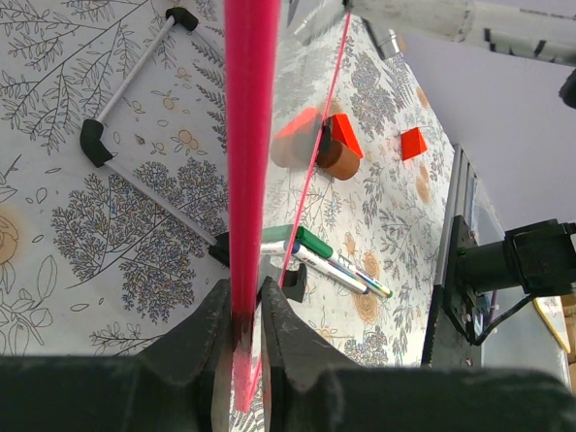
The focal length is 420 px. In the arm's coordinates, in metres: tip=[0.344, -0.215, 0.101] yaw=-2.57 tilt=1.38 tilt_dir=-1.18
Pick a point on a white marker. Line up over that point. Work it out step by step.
White marker: pixel (550, 38)
Spot straight below the gripper: (122, 330)
Error right in the image ≈ 0.001 m
Error up in the image ≈ 0.037 m
Image right, in the arm's axes = (cos(yaw), sin(yaw)) = (cos(-2.57), sin(-2.57)) = (-0.841, -0.541)
Image up, in the arm's axes = (-sin(yaw), cos(yaw)) = (0.541, -0.841)
Move = error right · image right + error up · image up = 0.001 · (-0.841, -0.541) + 0.037 · (0.541, -0.841) = (0.019, -0.032) m
New position = tip + move = (0.344, -0.215) + (0.019, -0.032) = (0.363, -0.247) m
Length of the move = √(0.019² + (-0.032)²) = 0.037 m
Lined up to begin with (within 0.02 m)? 0.037 ≥ 0.02, so no
